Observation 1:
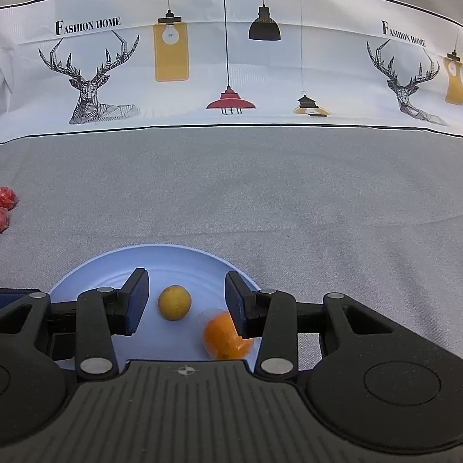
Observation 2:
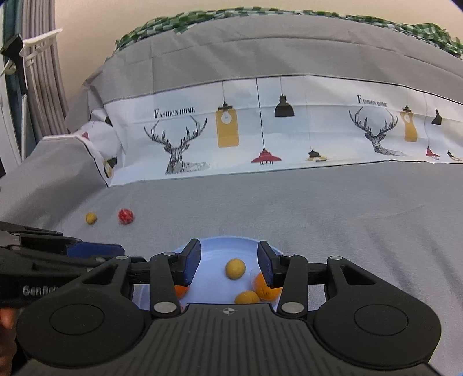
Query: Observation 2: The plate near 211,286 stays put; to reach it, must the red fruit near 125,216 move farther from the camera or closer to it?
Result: Closer
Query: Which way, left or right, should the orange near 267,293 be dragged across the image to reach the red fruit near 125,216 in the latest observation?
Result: Left
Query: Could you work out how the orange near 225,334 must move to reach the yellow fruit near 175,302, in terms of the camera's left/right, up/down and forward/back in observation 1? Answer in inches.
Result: Left 1.4 in, up 0.5 in, forward 1.3 in
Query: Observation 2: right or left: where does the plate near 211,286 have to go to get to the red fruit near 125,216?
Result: Left
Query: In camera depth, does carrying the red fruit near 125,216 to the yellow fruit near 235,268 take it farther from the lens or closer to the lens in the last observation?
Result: Closer
